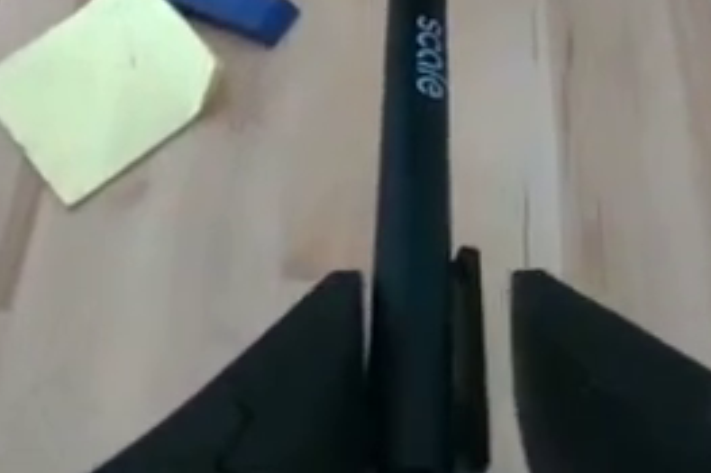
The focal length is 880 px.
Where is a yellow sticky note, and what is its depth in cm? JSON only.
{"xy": [106, 82], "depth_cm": 32.7}
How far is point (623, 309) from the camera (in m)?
0.264
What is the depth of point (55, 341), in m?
0.275
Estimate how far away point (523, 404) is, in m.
0.098
